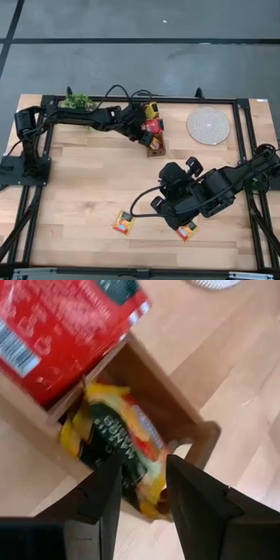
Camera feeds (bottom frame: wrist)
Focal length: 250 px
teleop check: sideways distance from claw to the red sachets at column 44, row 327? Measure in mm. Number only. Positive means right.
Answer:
-44
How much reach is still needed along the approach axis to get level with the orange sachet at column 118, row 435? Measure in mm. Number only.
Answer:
22
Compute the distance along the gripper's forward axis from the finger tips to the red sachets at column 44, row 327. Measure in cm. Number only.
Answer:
3.0
